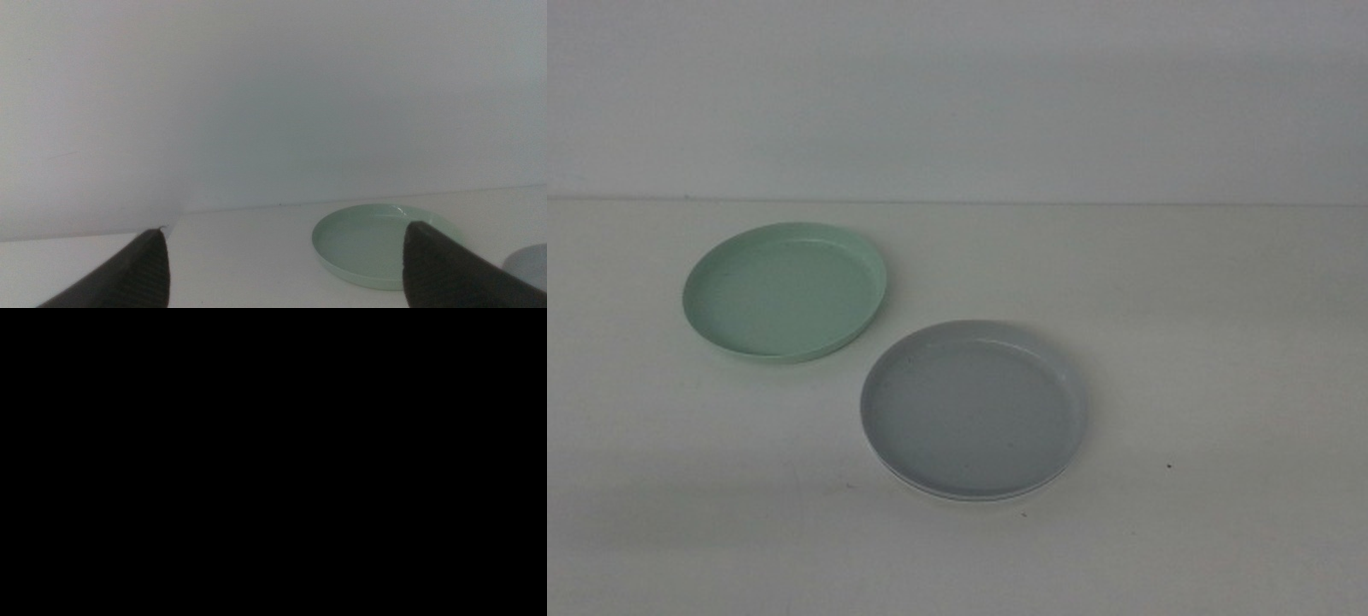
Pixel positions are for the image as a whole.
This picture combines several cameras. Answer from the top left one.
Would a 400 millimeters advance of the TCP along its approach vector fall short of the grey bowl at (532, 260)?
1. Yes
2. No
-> 2
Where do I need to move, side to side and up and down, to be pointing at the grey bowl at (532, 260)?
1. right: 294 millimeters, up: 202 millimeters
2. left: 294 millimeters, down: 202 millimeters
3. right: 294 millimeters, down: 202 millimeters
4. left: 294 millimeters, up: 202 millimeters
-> 3
